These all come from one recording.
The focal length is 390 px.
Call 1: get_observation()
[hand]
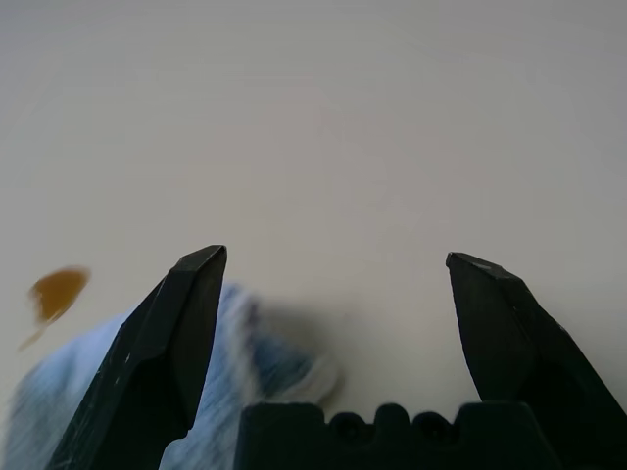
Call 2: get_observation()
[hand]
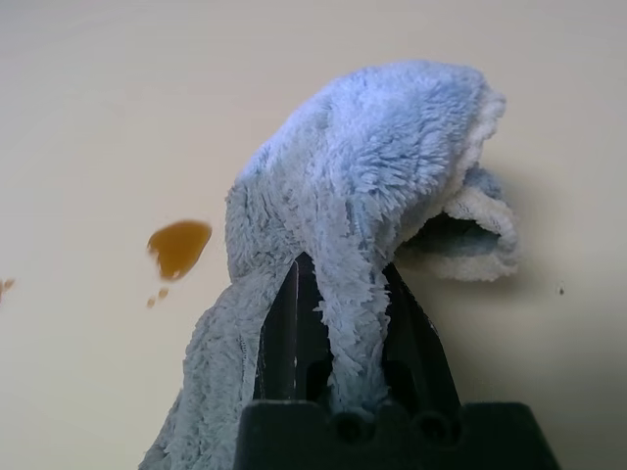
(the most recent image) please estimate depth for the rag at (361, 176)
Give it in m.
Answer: 0.096 m
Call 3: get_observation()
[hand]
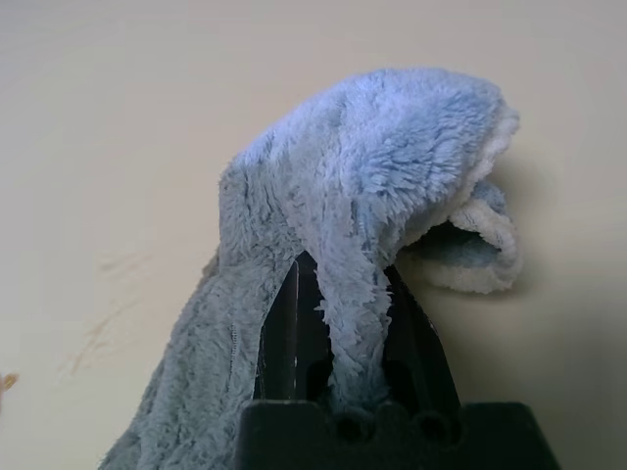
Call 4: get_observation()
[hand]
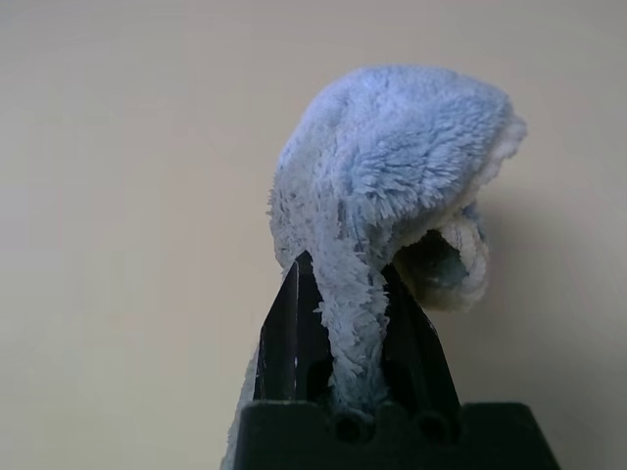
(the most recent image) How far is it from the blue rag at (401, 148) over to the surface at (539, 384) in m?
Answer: 0.162 m
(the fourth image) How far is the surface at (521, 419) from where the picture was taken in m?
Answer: 0.061 m
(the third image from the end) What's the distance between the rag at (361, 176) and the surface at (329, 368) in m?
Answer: 0.046 m
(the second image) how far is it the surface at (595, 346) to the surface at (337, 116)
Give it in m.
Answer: 0.114 m
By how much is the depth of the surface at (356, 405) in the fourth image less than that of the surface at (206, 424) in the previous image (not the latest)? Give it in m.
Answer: 0.029 m
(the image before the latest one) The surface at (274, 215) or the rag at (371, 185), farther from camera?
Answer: the surface at (274, 215)
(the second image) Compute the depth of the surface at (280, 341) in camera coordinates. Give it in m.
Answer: 0.084 m
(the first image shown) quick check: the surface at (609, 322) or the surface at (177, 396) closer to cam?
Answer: the surface at (177, 396)
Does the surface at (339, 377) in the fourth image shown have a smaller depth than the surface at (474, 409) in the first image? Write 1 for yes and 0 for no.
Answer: 0
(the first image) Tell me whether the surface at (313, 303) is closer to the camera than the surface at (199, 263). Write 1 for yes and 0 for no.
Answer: 0
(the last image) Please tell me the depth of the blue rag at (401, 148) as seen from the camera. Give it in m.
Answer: 0.100 m
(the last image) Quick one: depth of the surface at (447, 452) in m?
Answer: 0.057 m
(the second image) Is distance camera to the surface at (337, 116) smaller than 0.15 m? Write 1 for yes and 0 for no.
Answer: 1
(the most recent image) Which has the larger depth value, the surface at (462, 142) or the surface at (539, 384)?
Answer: the surface at (539, 384)
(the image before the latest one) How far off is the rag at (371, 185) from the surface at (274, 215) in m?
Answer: 0.041 m
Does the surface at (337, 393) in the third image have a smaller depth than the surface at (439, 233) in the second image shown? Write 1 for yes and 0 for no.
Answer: 1
